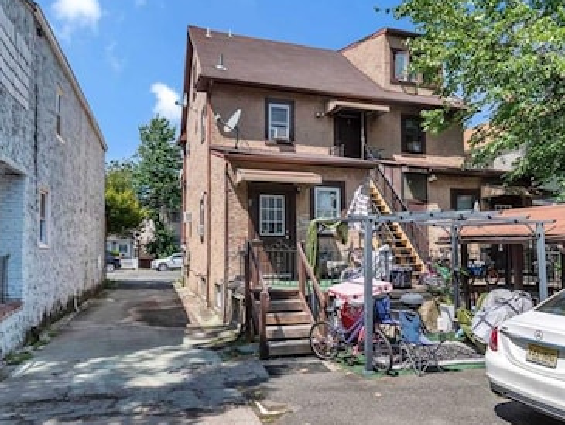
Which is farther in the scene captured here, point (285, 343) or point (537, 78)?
point (537, 78)

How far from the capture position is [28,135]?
9.84 metres

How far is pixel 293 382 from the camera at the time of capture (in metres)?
7.34

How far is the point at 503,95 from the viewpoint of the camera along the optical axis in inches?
541

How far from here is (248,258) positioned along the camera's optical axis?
1005 cm

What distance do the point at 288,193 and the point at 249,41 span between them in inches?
282

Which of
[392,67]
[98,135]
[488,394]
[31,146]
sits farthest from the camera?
[98,135]

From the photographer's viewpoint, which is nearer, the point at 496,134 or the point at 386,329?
the point at 386,329

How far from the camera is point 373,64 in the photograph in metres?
18.9

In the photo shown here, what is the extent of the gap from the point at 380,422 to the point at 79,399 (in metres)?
3.71

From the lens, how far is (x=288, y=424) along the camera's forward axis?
569 centimetres

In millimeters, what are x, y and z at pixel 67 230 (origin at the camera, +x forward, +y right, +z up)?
(14421, -5907, -458)

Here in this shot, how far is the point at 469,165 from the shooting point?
646 inches

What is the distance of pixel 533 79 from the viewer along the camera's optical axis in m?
13.0

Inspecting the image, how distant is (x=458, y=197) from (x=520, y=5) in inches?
276

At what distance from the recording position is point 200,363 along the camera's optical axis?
8.58m

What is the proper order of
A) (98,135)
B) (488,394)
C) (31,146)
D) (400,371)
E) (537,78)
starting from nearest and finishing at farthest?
(488,394) → (400,371) → (31,146) → (537,78) → (98,135)

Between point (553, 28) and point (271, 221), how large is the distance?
339 inches

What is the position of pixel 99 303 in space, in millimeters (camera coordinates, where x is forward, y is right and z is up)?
(17998, -6203, -3043)

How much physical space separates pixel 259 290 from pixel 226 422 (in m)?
4.03

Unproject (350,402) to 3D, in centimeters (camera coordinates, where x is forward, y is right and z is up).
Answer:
(635, 83, -227)

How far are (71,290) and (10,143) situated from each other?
7.77 metres

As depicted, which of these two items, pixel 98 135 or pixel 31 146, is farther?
pixel 98 135
